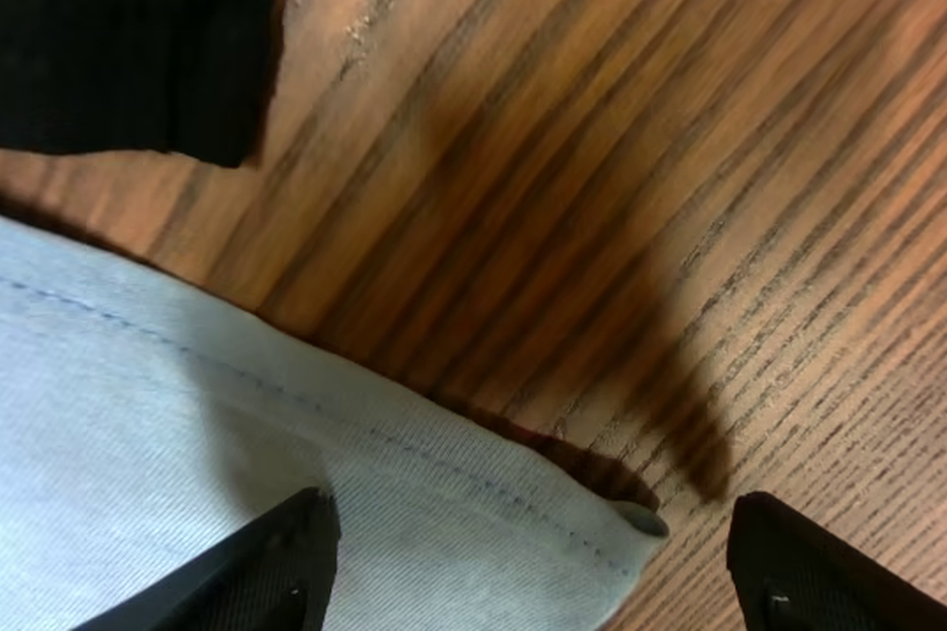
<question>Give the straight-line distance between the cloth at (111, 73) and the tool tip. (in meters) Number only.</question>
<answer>0.085</answer>
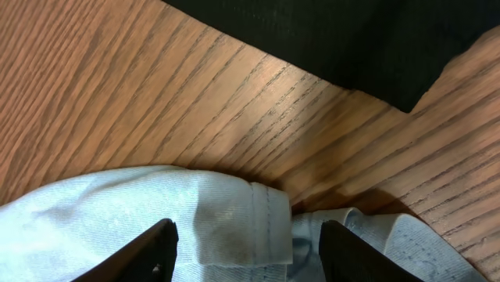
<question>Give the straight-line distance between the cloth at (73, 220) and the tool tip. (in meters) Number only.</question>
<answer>0.110</answer>
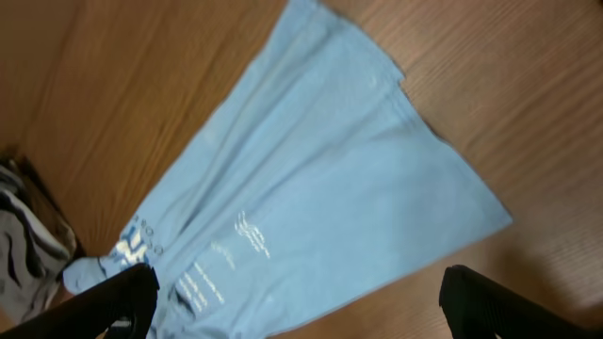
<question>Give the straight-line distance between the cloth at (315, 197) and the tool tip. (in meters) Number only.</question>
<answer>0.276</answer>
